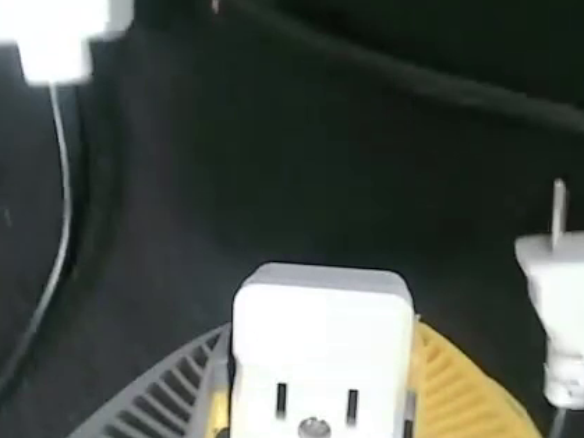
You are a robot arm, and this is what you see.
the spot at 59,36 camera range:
11 centimetres
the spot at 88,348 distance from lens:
14 centimetres
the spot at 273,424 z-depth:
12 centimetres
